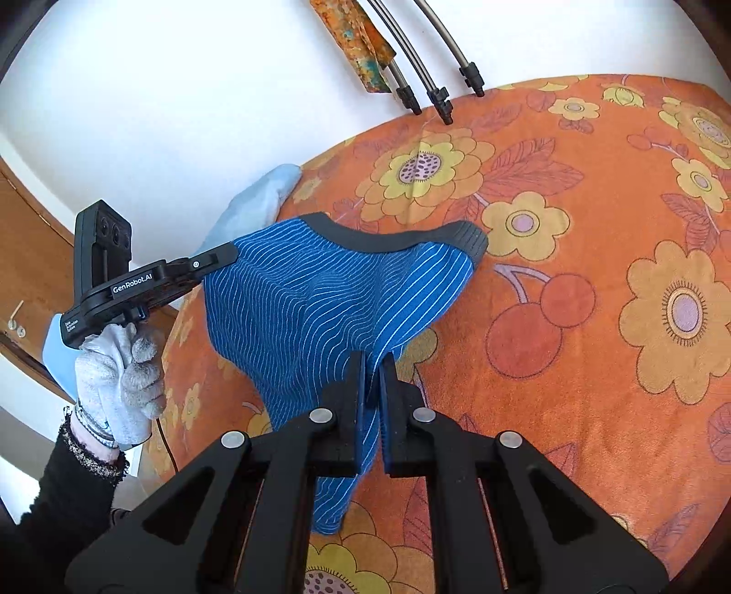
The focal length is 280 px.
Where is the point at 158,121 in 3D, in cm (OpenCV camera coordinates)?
(-50.6, -40.2, 44.7)

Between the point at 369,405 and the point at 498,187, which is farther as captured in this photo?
the point at 498,187

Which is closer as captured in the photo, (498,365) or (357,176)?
(498,365)

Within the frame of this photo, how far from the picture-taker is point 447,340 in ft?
0.57

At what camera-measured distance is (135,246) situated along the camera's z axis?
3.586 ft

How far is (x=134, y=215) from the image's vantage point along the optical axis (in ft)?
2.74

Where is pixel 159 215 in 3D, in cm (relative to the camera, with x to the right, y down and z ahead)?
(-76.8, -26.8, 80.6)

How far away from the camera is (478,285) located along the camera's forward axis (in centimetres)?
18.1

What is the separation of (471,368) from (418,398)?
81mm

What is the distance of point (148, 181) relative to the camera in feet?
2.12

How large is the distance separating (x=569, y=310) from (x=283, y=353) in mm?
186

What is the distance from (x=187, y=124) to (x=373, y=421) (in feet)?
2.26

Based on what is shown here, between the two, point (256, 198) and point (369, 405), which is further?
point (256, 198)

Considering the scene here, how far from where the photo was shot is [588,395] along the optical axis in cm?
10.6

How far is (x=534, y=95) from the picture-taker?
0.850 ft

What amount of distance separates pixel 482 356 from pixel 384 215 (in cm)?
17.7

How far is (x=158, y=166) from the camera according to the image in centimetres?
58.4

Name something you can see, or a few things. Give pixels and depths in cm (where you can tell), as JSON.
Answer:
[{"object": "blue striped shorts", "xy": [320, 297]}, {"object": "floral bedspread", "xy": [594, 274], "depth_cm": 13.5}]
